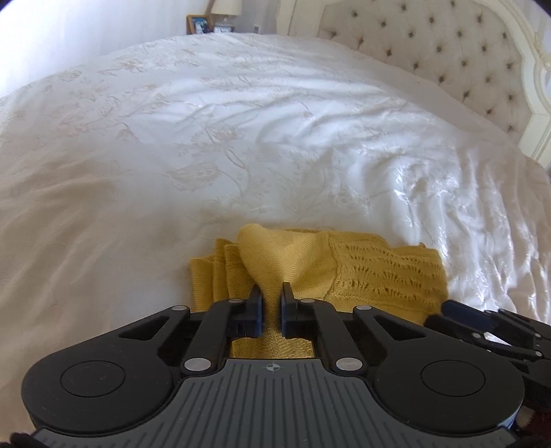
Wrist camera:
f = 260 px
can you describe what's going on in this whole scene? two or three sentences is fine a dark gripper reaches in from the bottom of the view, right up against a bunched yellow piece of fabric. the fabric sits on a pale, wrinkled cover that fills most of the picture.
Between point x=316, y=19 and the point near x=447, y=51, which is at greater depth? point x=316, y=19
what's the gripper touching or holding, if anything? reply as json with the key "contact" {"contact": "yellow fabric"}
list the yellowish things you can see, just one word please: cloth
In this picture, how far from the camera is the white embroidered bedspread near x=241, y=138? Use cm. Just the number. 32.1
